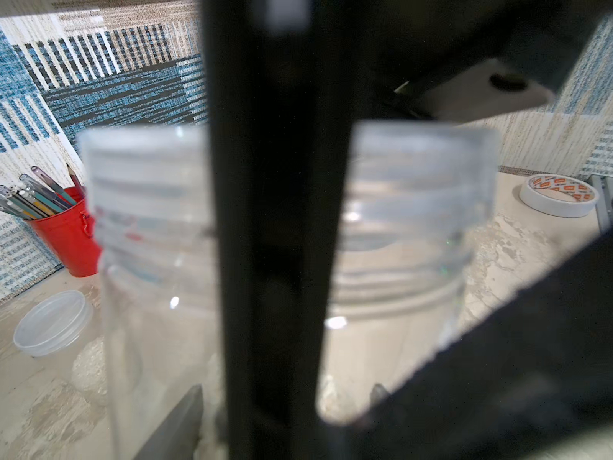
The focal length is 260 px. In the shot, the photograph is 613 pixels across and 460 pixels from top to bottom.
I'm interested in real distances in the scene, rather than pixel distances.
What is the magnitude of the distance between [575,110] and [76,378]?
2.831ft

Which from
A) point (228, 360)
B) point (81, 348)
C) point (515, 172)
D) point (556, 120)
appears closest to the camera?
point (228, 360)

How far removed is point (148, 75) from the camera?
0.498m

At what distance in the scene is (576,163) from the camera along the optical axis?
53.2 centimetres

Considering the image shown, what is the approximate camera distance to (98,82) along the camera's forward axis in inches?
17.14

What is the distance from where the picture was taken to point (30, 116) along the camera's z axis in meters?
0.378

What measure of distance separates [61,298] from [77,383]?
135 mm

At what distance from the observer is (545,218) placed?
0.440 meters

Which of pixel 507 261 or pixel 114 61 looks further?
pixel 114 61

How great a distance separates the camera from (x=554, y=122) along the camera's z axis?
52.0 cm

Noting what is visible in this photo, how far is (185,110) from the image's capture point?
582 millimetres

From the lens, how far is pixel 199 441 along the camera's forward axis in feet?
0.270

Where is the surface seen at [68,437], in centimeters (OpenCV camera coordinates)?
(-23.8, 19.4, 24.6)

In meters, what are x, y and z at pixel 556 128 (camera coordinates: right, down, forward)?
(0.478, -0.184, 0.522)

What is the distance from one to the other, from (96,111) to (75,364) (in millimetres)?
403

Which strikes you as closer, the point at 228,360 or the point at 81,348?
the point at 228,360

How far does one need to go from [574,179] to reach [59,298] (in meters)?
0.832
